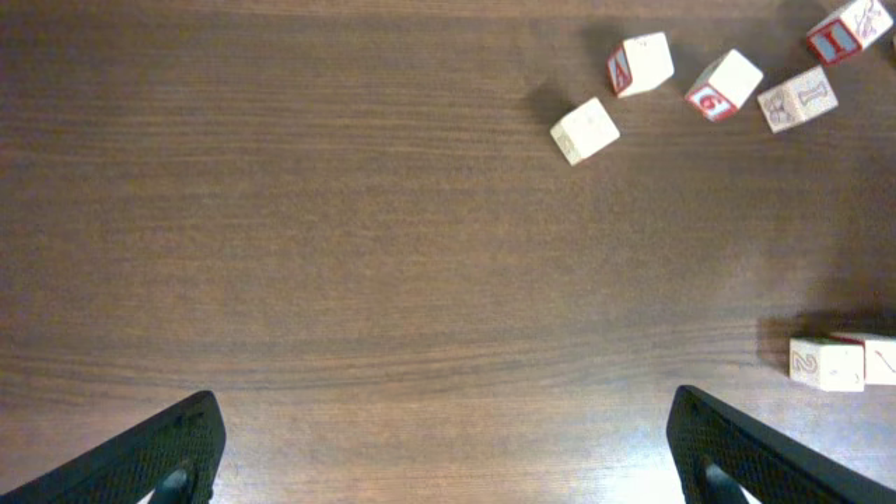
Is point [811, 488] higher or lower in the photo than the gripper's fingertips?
Lower.
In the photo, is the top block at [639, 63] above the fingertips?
Yes.
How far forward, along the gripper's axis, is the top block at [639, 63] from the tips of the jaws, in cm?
About 26.5 centimetres.
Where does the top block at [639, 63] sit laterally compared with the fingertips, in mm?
Right 130 millimetres.
